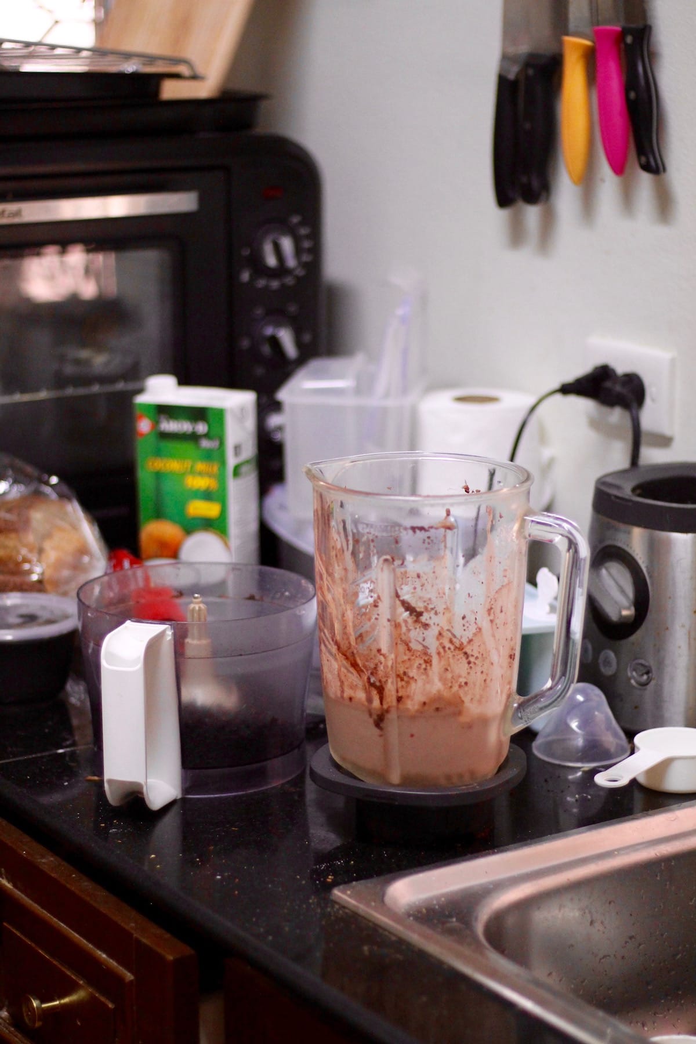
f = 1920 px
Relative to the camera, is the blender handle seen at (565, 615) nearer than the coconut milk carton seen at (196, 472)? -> yep
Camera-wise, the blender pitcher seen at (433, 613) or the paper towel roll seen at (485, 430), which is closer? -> the blender pitcher
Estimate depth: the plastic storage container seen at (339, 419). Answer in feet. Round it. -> 6 ft
